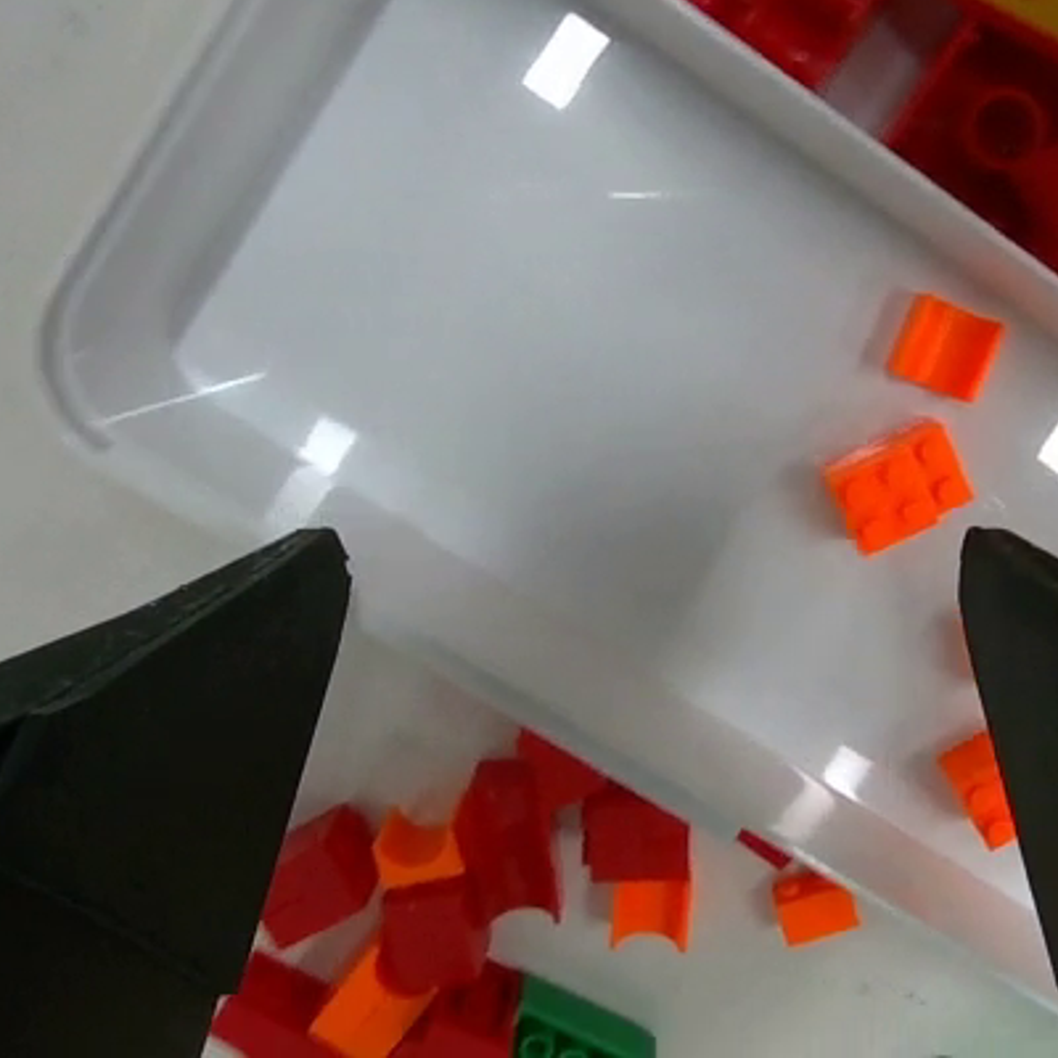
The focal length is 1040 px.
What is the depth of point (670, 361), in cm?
19.4
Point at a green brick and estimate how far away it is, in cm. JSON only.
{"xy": [556, 1019], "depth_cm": 20.9}
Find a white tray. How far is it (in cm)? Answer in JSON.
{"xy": [427, 302], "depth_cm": 19.0}
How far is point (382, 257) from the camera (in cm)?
18.8
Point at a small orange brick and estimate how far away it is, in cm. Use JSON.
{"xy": [945, 350], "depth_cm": 19.2}
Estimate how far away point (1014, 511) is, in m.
0.203
